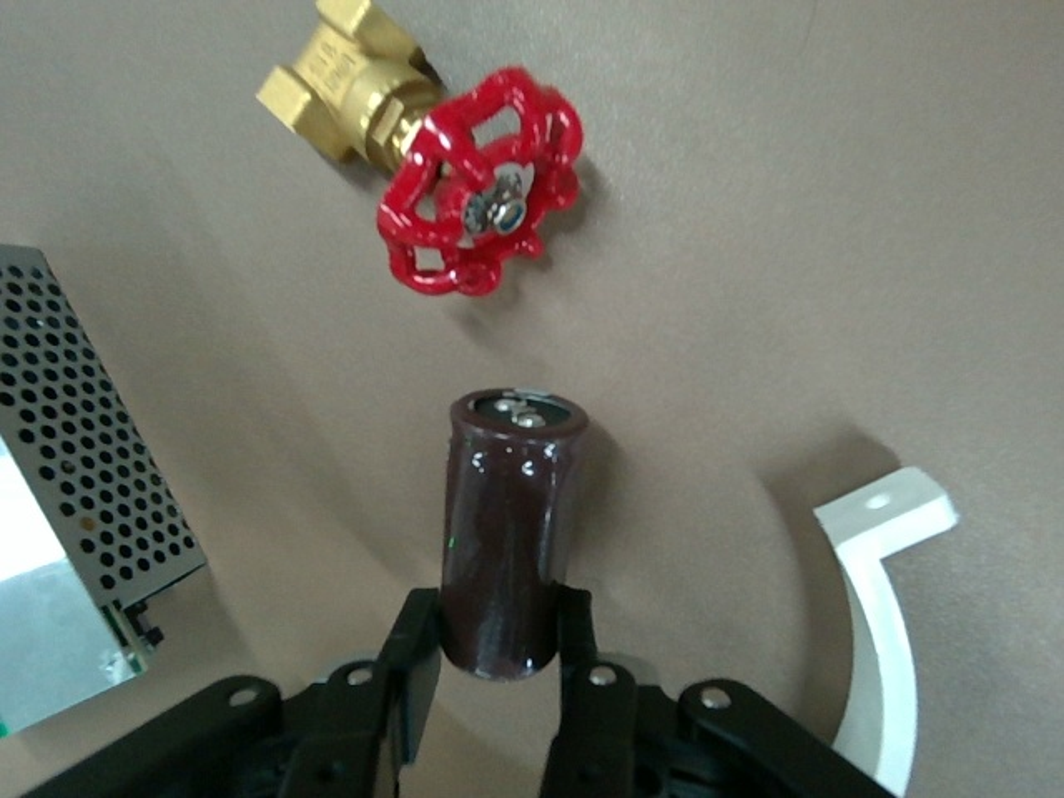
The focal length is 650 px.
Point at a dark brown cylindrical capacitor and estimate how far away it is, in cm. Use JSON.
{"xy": [511, 534], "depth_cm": 14.2}
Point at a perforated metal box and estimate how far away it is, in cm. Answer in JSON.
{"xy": [73, 482], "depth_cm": 16.9}
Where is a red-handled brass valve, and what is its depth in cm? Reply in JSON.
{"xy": [482, 200], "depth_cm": 12.9}
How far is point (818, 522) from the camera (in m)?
0.16
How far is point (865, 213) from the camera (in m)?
0.15
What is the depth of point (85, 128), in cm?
18.1
